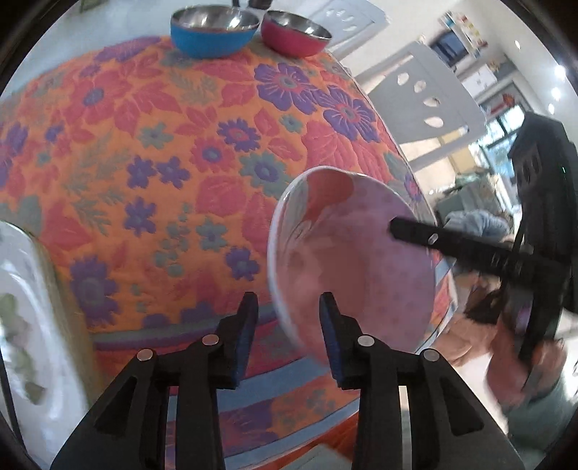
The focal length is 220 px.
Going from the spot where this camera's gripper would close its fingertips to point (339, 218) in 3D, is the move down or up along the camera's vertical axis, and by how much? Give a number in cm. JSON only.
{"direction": "up", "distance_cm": 5.2}

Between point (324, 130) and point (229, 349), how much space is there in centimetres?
24.6

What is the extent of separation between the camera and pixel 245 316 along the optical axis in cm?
9.3

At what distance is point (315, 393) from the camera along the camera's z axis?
0.155m

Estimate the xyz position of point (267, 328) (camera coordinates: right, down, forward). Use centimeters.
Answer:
(-1.4, 6.4, 15.5)

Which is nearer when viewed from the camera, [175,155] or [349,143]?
[175,155]

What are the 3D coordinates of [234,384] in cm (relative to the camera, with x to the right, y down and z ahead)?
(-1.8, 4.9, 6.4)

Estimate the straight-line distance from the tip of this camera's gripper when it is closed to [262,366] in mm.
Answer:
62

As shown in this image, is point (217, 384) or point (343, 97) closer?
point (217, 384)

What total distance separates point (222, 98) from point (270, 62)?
127 mm

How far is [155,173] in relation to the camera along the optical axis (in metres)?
0.151

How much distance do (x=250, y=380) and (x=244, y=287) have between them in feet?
0.232

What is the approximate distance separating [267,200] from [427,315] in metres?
0.158

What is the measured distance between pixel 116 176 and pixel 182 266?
9.6cm

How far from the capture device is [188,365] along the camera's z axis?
6.1 cm

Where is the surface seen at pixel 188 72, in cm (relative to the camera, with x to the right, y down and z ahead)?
(-11.6, -20.0, 18.9)

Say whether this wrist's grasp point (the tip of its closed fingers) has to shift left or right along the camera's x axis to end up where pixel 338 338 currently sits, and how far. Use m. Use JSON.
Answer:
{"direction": "right", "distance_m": 0.021}

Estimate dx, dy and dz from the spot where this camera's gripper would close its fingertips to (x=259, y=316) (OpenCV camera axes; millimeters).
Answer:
(-19, 20, 25)

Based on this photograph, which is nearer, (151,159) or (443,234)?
(443,234)

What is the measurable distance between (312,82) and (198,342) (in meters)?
0.339

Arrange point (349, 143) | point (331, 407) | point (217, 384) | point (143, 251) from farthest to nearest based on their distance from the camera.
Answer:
point (349, 143), point (331, 407), point (143, 251), point (217, 384)

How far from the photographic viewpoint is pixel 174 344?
0.127 metres

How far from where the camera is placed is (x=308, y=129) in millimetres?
226

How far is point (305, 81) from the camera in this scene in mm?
259

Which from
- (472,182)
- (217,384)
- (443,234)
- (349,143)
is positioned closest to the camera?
(217,384)

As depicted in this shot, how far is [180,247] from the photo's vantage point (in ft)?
0.482

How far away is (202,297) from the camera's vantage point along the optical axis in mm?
144
